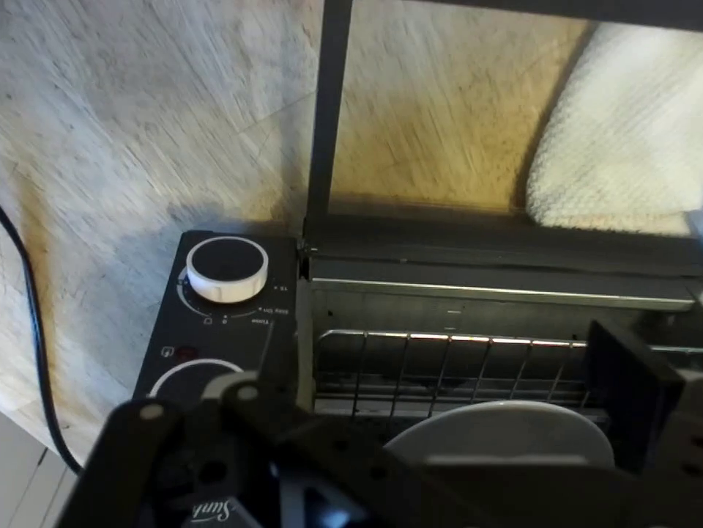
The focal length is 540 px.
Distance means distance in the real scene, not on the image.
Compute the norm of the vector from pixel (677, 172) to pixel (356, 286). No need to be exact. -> 8 inches.
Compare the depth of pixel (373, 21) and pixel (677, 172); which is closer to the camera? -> Pixel (373, 21).
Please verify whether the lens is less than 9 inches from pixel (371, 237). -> Nope.
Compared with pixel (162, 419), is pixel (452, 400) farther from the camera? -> Yep.
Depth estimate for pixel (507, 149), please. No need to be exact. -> 13 inches.
